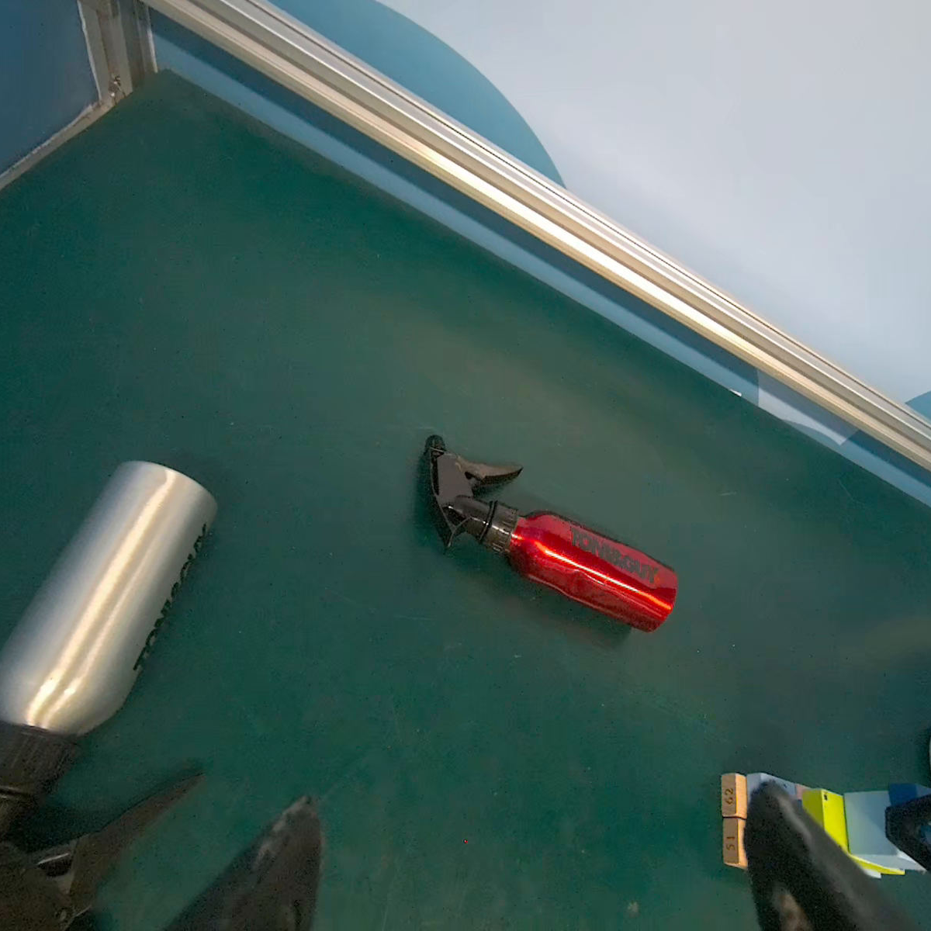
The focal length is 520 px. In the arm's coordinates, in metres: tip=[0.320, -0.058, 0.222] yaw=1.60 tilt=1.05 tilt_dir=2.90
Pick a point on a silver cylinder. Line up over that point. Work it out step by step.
Silver cylinder: pixel (64, 673)
Where the gripper would land: (346, 834)
Offset right in the image ≈ -0.123 m
Offset up in the image ≈ 0.052 m
Image right, in the arm's axes = (cos(yaw), sin(yaw)) = (cos(1.60), sin(1.60)) = (-0.029, 1.000)
Image up, in the arm's axes = (-sin(yaw), cos(yaw)) = (-1.000, -0.029)
Move = offset right × image right + offset up × image up = -0.123 × (-0.029, 1.000) + 0.052 × (-1.000, -0.029) = (-0.048, -0.125) m
New position = tip + move = (0.320, -0.058) + (-0.048, -0.125) = (0.272, -0.183) m
Length of the move = √((-0.048)² + (-0.125)²) = 0.134 m
Already lined up (within 0.02 m)? 0.134 ≥ 0.02, so no
